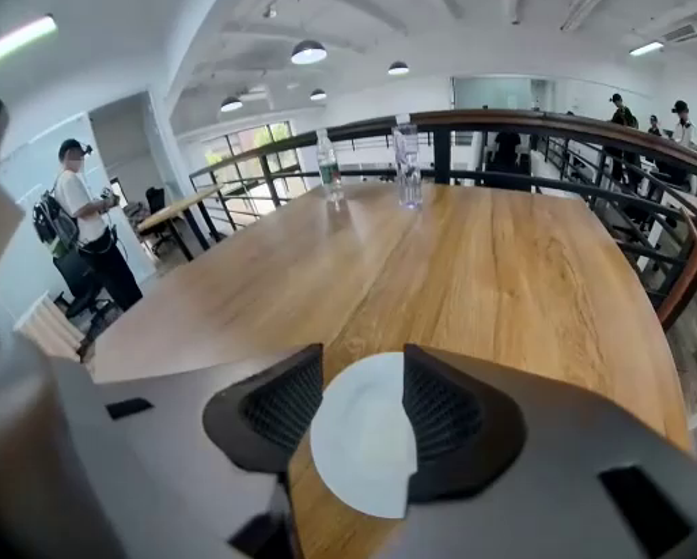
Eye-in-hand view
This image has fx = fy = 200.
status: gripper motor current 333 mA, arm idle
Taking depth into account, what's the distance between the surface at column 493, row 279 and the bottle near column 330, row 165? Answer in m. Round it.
Roughly 0.53 m in a straight line.
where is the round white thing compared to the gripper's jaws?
it's between the two black jaws, over the wooden table.
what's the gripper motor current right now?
333 mA
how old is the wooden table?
can't tell from the photo
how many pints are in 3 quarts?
6 pints
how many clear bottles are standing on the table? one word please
two
